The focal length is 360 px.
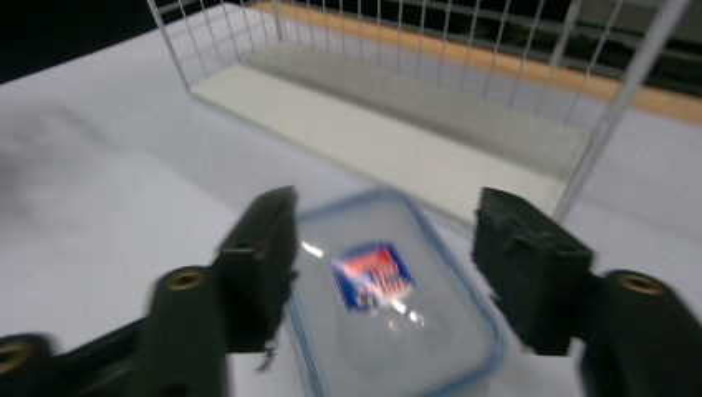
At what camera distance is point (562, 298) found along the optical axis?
71 millimetres

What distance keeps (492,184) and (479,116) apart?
9.3 cm

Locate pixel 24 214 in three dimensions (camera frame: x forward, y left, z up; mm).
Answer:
(302, 276, -14)

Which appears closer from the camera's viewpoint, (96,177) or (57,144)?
(96,177)

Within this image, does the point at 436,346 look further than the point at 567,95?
No

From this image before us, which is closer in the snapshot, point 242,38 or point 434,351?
point 434,351

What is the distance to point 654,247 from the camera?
249 millimetres

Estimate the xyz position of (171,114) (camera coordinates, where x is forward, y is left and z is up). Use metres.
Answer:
(0.401, 0.200, 0.093)

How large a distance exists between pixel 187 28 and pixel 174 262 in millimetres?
456

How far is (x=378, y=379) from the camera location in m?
0.151

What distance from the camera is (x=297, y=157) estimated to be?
338mm

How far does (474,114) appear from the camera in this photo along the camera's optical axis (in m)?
0.346

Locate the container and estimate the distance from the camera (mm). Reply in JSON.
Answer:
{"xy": [389, 313], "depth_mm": 171}

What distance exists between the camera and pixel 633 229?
261 millimetres

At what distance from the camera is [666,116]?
1.162ft

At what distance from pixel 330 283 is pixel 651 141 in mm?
336

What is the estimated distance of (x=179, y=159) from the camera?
1.131 feet

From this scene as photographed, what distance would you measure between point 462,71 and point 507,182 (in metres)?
0.199
